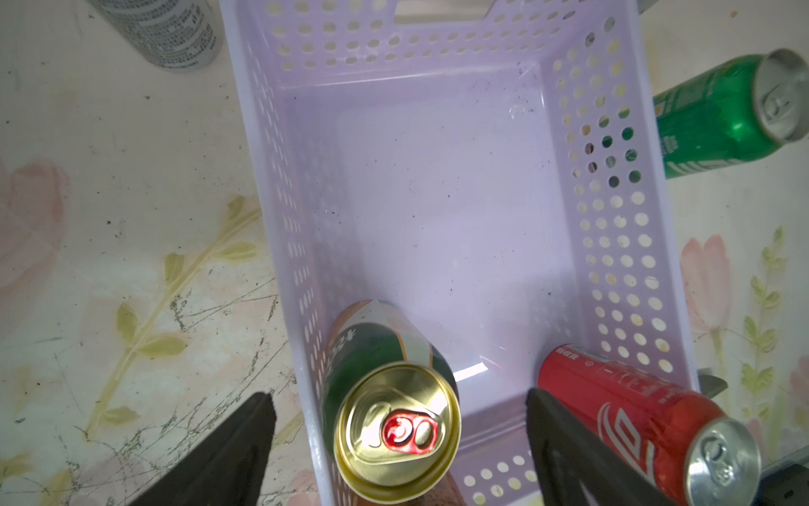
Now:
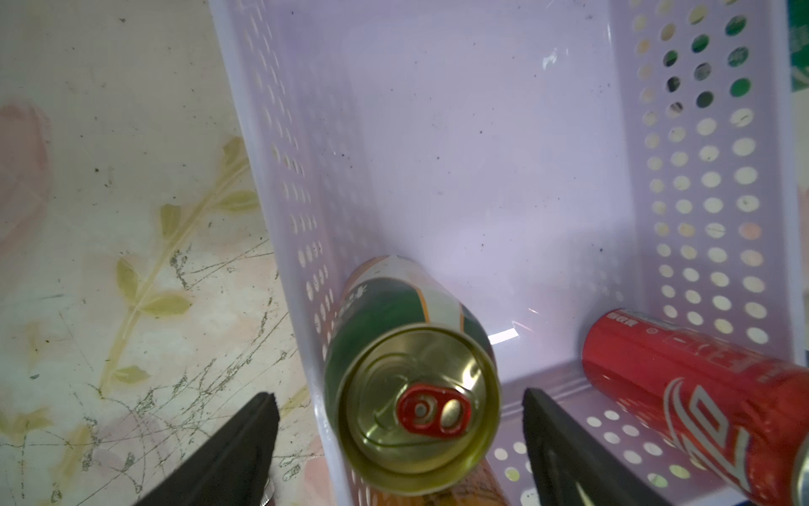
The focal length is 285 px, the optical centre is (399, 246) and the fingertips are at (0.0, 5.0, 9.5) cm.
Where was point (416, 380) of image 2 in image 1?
[396, 406]
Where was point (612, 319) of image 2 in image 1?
[559, 354]
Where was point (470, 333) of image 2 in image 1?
[438, 369]
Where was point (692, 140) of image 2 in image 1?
[608, 207]
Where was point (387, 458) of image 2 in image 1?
[373, 473]
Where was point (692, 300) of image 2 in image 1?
[620, 336]
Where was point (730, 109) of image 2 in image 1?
[630, 190]
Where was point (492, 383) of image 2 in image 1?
[455, 408]
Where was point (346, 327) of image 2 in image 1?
[340, 366]
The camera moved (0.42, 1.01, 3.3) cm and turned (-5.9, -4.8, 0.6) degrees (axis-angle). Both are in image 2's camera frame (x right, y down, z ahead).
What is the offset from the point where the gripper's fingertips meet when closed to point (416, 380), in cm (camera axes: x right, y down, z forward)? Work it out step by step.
Match in image 1: (396, 406)
Lens distortion: small, but non-square pixels can throw off triangulation
Estimated depth ≈ 9.1 cm
Right of the camera ≈ 0.5 cm
Down from the camera ≈ 4.0 cm
From the fingertips = (right, down, depth) - fingertips = (0.5, 4.0, 9.1) - (0.0, 5.0, 9.5) = (0.5, -1.0, -0.4) cm
Is that point where the fingertips would close? maybe
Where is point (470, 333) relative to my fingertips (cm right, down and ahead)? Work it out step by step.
Match in image 1: (438, 369)
Lens distortion: small
Corrected for the turn = (438, 369) rotated by (5.9, 4.8, -0.6) degrees = (462, 337)
Parallax in x = 462 - 470 = -8 px, too small to triangulate
Estimated depth ≈ 9.4 cm
Right of the camera ≈ 2.4 cm
Down from the camera ≈ 2.7 cm
From the fingertips = (right, down, depth) - fingertips = (2.4, 2.7, 9.4) - (0.0, 5.0, 9.5) = (2.4, -2.3, -0.1) cm
Is that point where the fingertips would close? no
